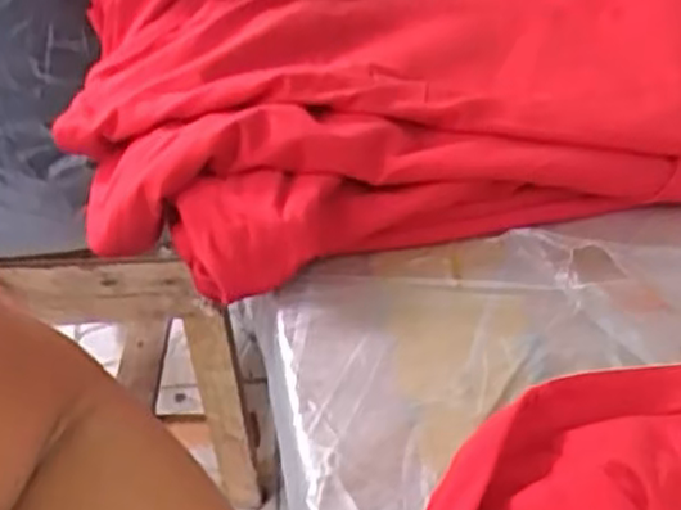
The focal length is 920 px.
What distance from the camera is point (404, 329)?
1.392 feet

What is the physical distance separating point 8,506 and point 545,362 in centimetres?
24.5

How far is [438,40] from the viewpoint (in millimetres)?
567

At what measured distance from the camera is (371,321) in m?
0.428

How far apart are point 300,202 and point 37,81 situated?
30.8cm

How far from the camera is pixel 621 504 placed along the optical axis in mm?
296

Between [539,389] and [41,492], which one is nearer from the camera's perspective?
[41,492]

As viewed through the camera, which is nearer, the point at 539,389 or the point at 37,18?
the point at 539,389

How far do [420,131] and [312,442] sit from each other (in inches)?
7.08

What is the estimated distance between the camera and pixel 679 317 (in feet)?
1.392

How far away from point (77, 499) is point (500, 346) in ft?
0.742

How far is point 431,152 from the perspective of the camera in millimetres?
468

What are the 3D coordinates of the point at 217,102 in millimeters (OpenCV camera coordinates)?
(-61, -76, 483)

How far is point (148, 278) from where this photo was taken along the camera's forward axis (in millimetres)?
797

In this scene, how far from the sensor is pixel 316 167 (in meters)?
0.455

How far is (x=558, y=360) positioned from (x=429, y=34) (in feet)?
0.829

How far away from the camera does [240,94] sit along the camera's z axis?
48.1cm

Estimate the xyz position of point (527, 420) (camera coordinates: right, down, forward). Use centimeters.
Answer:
(7.6, 6.8, 36.3)

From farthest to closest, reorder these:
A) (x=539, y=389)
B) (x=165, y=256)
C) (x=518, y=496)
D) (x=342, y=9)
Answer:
(x=165, y=256) → (x=342, y=9) → (x=539, y=389) → (x=518, y=496)

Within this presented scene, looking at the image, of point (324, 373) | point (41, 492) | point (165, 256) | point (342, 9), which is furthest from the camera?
point (165, 256)

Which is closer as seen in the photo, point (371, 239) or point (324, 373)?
point (324, 373)

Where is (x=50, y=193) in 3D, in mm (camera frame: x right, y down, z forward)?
(-212, -43, 710)

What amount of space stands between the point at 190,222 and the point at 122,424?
20.4 cm
